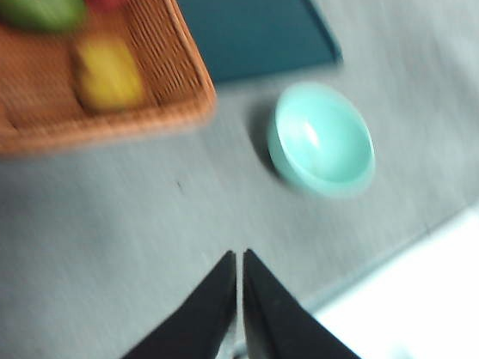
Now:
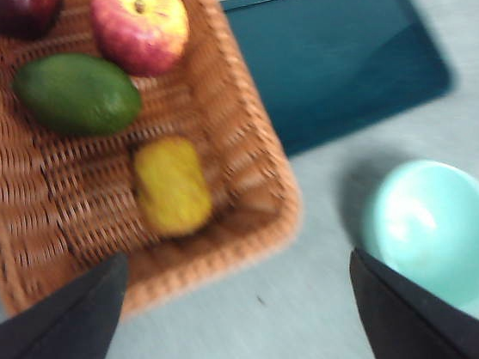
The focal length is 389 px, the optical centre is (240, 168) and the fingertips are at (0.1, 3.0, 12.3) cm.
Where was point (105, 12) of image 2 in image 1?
out of view
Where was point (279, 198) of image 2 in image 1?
[196, 84]
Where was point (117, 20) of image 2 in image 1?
out of view
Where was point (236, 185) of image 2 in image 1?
[161, 87]
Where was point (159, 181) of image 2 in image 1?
[98, 59]
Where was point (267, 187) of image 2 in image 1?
[186, 78]
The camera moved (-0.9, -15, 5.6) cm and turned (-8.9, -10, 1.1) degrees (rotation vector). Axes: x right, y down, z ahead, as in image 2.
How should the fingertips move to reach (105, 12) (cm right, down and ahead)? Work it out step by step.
Match in image 1: out of view, so can't triangulate
Depth by eye ≈ 26.8 cm
Right of the camera ≈ -9.2 cm
Down from the camera ≈ -10.6 cm
From the fingertips = (right, down, depth) − fingertips = (-9.2, -10.6, 26.8) − (0.1, 3.0, 12.3) = (-9.3, -13.6, 14.5) cm
If I closed now, would that point be between the fingertips? no
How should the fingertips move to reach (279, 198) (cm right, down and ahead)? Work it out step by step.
Match in image 1: (196, 84)
Lens distortion: small
Corrected for the turn = (196, 84) rotated by (8.9, 10, -1.1) degrees = (262, 19)
Disparity in y = 19 − 198 = -179 px
Pixels from centre = 19 − 168 = -149 px
Depth = (focal length × move down − pixels from centre × move ahead) ÷ disparity = (389 × (-15) − (-149) × 5.6) ÷ (-179) = (-5835 − (-834.4)) ÷ (-179) = -5000.6 ÷ (-179) = 27.9 cm
Right of the camera = (x − centre x) × depth ÷ focal length = (279 − 240) × 27.9 ÷ 389 = 2.8 cm
Down from the camera = (y − centre y) × depth ÷ focal length = (198 − 168) × 27.9 ÷ 389 = 2.2 cm
From the fingertips = (right, down, depth) − fingertips = (2.8, 2.2, 27.9) − (0.1, 3.0, 12.3) = (2.7, -0.8, 15.6) cm
If I closed now, would that point be between the fingertips? no
